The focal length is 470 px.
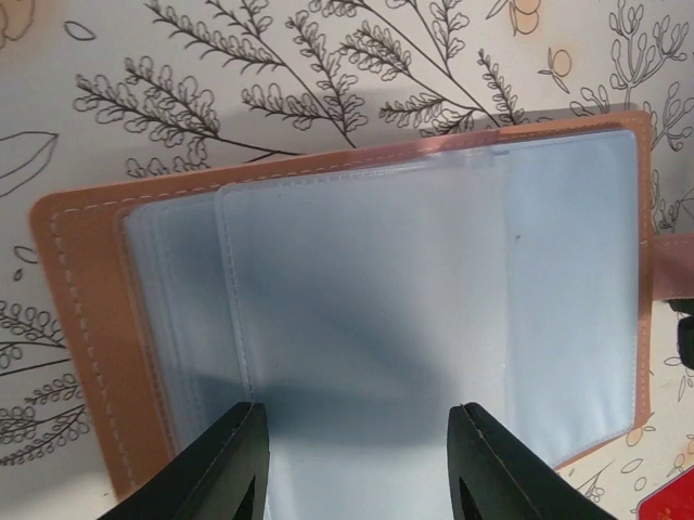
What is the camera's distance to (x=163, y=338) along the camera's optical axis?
0.308ft

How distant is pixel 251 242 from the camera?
9.4 cm

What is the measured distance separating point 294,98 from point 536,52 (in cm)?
6.8

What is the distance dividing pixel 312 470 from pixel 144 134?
0.08 m

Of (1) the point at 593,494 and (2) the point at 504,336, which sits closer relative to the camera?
(2) the point at 504,336

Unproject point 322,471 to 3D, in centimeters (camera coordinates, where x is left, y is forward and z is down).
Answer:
(0.6, 10.9, 5.0)

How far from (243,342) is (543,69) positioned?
0.10 metres

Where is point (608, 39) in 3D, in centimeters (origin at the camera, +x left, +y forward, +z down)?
(-7.4, 13.1, -6.2)

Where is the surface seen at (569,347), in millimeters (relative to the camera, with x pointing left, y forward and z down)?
(-65, 135, 25)

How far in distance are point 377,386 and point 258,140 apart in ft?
0.20

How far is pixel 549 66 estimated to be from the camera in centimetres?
12.4

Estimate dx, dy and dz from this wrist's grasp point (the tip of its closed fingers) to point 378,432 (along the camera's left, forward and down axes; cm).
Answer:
(-0.5, 1.7, 0.7)

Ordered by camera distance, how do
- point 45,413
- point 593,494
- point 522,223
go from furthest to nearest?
point 593,494
point 522,223
point 45,413

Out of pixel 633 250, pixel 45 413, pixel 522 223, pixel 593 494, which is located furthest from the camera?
pixel 593 494

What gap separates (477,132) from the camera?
0.12 metres

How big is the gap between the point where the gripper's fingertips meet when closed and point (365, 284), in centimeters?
3.0

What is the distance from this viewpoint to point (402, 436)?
0.379ft

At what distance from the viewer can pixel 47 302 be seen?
3.42 inches

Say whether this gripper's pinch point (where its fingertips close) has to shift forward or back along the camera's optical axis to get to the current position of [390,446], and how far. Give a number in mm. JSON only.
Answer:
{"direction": "forward", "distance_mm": 19}

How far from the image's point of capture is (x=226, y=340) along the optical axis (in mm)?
96

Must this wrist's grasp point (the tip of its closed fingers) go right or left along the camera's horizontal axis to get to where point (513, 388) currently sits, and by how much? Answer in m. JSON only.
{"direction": "right", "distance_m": 0.043}

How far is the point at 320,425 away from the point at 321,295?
0.101 feet

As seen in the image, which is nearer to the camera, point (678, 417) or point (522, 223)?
point (522, 223)

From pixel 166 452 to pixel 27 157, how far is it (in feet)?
0.21

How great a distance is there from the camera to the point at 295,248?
9.7 centimetres

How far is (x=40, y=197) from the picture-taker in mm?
83

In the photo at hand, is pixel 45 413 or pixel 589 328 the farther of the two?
pixel 589 328
